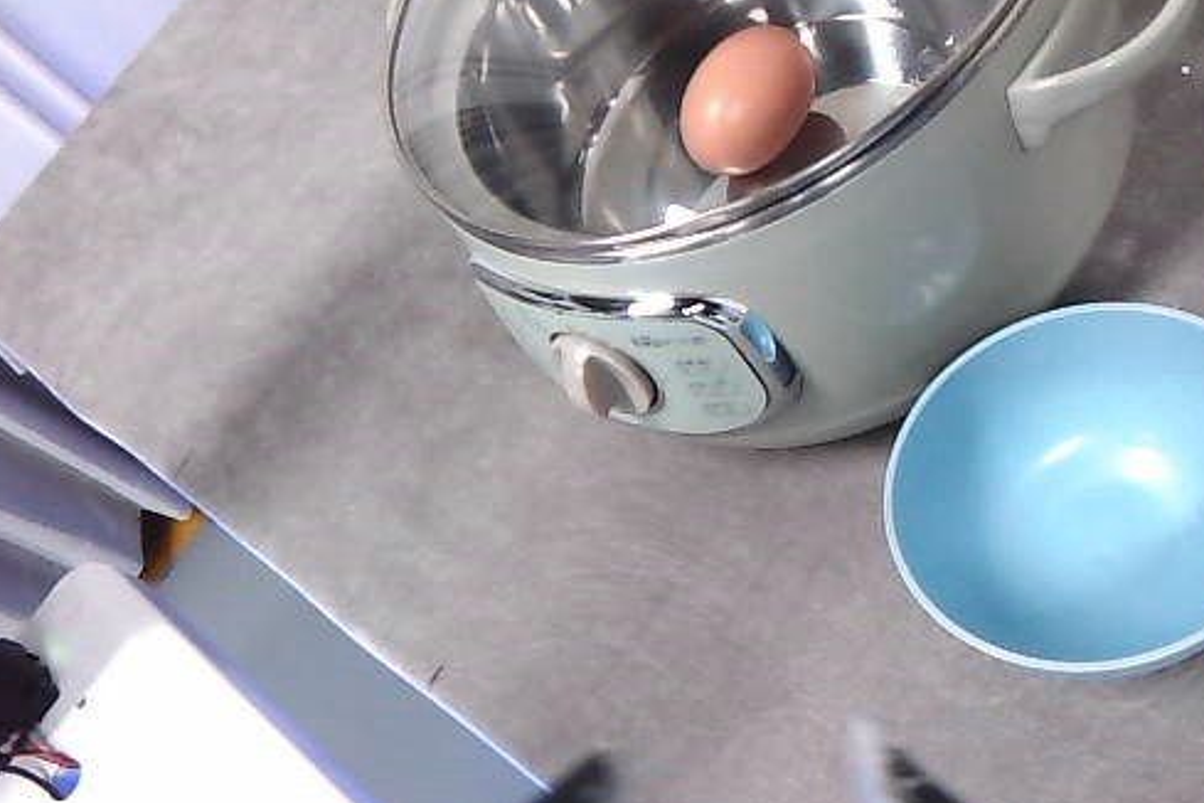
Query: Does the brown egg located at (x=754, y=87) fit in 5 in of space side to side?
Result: yes
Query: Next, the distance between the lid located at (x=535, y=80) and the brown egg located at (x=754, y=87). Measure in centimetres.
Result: ~9.2 cm
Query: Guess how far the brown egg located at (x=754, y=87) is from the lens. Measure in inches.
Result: ~16.1 in
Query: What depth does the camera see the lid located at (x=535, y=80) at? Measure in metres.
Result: ~0.439 m
